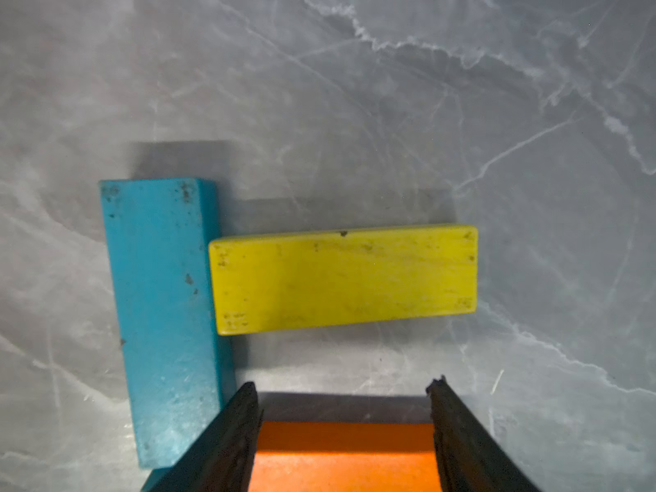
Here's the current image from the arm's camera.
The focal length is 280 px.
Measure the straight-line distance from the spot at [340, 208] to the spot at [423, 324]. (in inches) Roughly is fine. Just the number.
2

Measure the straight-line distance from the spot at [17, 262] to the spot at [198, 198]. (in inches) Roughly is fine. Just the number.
3

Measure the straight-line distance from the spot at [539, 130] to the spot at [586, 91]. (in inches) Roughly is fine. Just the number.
1

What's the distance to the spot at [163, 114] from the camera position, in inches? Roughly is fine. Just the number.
4

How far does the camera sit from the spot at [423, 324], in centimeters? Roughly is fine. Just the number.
11

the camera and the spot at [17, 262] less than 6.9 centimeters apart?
No.

